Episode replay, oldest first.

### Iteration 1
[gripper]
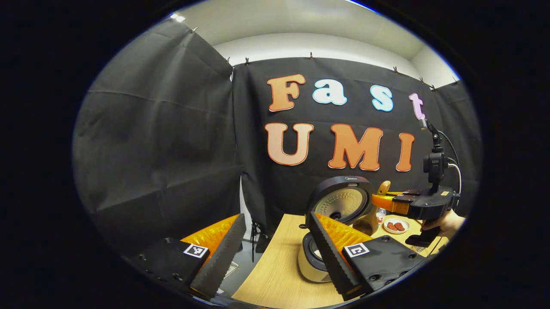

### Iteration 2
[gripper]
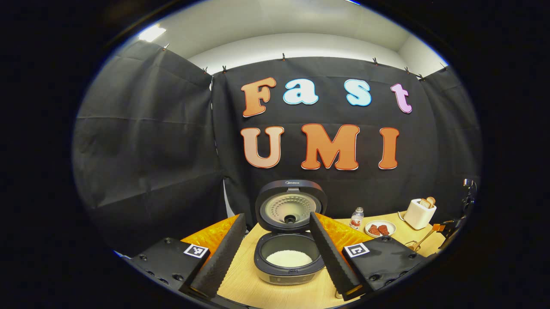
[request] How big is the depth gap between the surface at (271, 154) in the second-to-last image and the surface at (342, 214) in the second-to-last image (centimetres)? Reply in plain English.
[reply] 54.6cm more distance.
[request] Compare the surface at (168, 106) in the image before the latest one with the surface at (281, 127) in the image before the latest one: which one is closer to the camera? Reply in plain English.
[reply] The surface at (168, 106) in the image before the latest one is nearer the lens.
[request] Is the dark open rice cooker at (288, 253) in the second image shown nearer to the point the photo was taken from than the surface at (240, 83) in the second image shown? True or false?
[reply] True.
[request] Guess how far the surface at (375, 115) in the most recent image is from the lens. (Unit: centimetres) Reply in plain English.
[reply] About 68.5cm.
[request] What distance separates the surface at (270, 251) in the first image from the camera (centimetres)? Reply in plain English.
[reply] It's 47.0cm away.
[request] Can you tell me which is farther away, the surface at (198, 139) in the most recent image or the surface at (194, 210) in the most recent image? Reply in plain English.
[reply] the surface at (198, 139) in the most recent image
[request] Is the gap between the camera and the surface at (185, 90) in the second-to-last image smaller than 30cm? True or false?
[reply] False.
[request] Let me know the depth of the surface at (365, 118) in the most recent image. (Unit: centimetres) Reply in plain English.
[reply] It's roughly 70.9cm from the lens.
